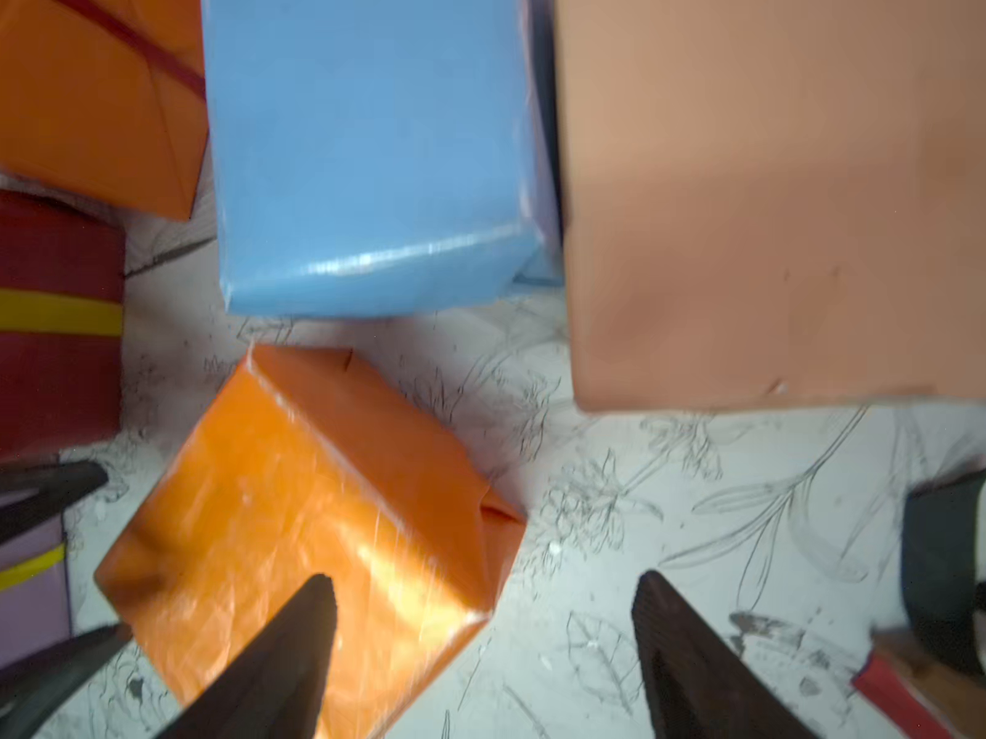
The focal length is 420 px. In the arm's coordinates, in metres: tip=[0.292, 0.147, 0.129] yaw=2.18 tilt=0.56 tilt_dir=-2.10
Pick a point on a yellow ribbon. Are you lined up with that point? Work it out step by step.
Yellow ribbon: pixel (30, 565)
Spot straight below the gripper: (545, 477)
Offset right in the picture: about -0.338 m
Offset up in the picture: about -0.070 m
Picture right, in the arm's axes = (cos(yaw), sin(yaw)) = (cos(2.18), sin(2.18)) = (-0.572, 0.820)
Picture up, in the arm's axes = (-sin(yaw), cos(yaw)) = (-0.820, -0.572)
Move = offset right * picture right + offset up * picture up = -0.338 * (-0.572, 0.820) + (-0.070) * (-0.820, -0.572) = (0.251, -0.237) m
Target = tip + move = (0.292, 0.147) + (0.251, -0.237) = (0.543, -0.090) m
Distance to move = sqrt(0.251^2 + (-0.237)^2) = 0.345 m
Lined up (within 0.02 m)? 0.345 >= 0.02, so no
